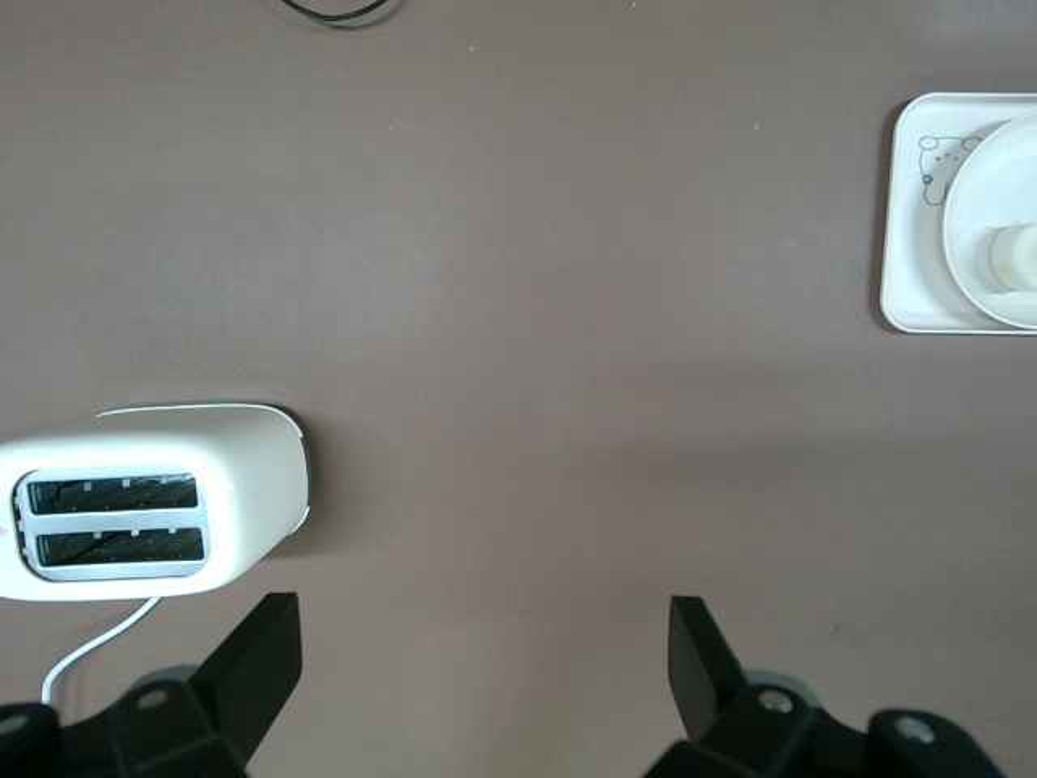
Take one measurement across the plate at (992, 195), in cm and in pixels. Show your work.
Actual size ≈ 16.3 cm
Edges: (990, 136), (990, 313)
Size in the image = 313 - 136 = 177 px
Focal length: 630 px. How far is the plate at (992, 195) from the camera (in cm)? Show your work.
Depth = focal length * actual size / size in the image = 630 * 16.3 / 177 = 58.0 cm
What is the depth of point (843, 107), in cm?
58.2
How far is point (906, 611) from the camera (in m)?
0.64
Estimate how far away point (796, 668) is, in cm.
65.0
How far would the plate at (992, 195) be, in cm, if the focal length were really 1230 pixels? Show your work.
Depth = focal length * actual size / size in the image = 1230 * 16.3 / 177 = 113.3 cm
